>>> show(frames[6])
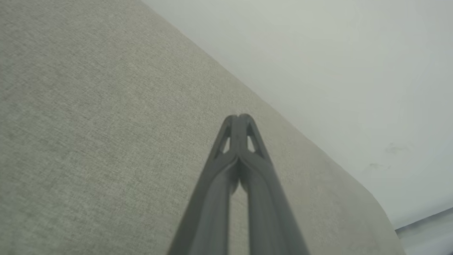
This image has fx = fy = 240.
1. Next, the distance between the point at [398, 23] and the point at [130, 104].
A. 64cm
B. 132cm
A. 64cm
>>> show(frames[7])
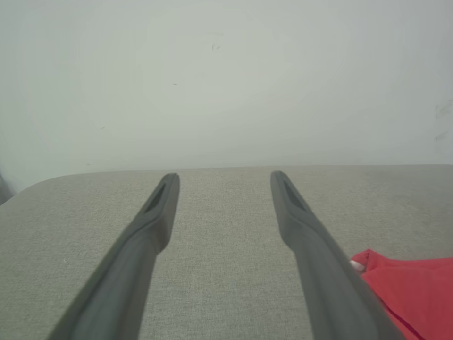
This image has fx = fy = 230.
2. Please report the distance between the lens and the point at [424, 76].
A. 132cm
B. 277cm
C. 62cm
C. 62cm
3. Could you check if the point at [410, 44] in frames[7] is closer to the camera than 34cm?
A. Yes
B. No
B. No
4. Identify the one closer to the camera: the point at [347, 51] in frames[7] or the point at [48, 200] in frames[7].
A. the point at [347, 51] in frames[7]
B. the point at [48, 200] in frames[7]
B. the point at [48, 200] in frames[7]
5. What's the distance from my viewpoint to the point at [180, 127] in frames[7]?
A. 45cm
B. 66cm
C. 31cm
B. 66cm
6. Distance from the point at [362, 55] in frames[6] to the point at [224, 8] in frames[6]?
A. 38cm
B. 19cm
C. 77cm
A. 38cm
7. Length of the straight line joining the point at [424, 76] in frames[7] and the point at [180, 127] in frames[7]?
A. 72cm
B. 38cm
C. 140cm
A. 72cm
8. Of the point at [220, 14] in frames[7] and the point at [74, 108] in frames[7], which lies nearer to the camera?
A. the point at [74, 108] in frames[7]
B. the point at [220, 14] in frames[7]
B. the point at [220, 14] in frames[7]
